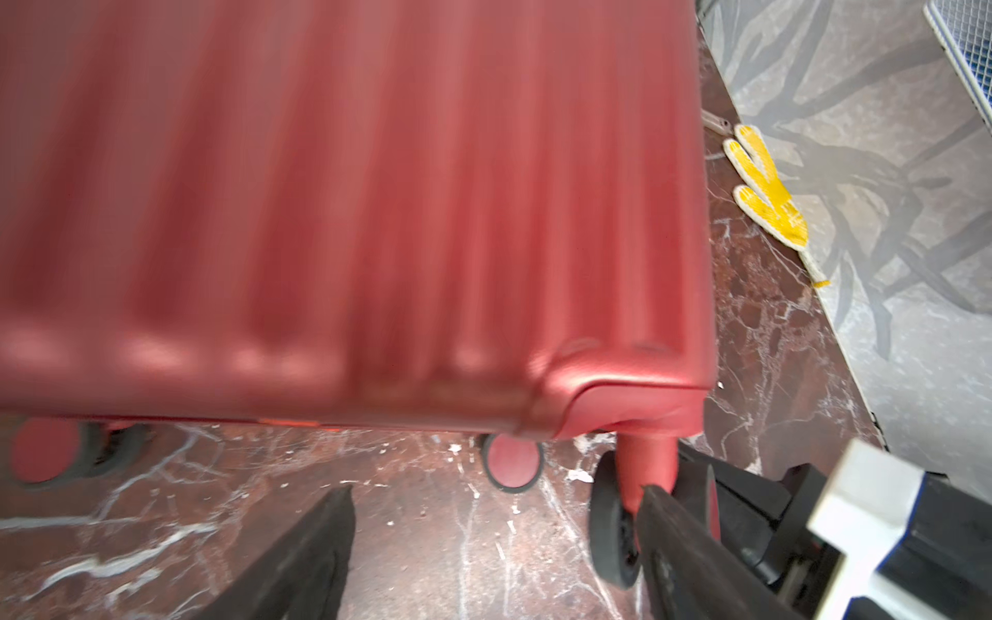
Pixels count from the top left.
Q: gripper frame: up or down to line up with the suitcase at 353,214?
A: Up.
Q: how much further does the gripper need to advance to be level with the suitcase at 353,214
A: Roughly 2.2 in.
